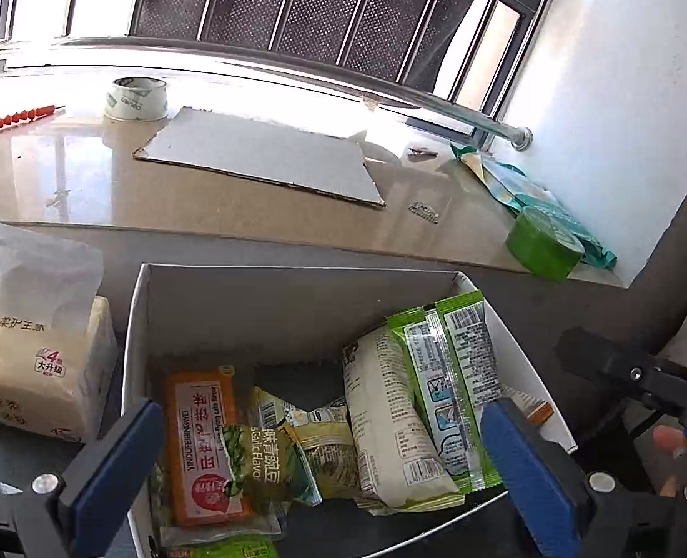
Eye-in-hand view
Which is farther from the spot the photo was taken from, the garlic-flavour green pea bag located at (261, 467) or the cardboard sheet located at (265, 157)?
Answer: cardboard sheet
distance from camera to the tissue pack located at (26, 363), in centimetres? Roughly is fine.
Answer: 18
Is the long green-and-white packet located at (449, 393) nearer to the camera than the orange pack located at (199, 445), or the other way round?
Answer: orange pack
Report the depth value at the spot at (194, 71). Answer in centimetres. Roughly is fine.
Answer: 57
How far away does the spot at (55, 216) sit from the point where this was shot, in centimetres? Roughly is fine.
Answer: 24
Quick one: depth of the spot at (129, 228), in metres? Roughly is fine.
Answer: 0.26
